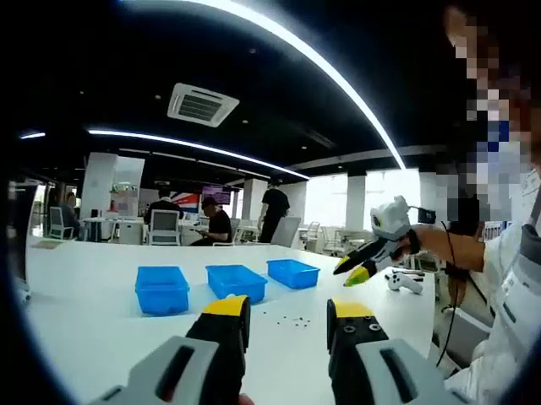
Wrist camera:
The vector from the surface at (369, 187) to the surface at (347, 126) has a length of 2.17m.
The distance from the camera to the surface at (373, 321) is 0.07m.
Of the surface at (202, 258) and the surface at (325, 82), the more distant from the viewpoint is the surface at (325, 82).
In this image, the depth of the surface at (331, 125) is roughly 2.71m.
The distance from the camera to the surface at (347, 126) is 2.66m.
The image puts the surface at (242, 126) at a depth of 2.85m.
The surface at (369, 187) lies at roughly 4.29m from the camera.
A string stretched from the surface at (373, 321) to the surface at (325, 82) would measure 2.43m.
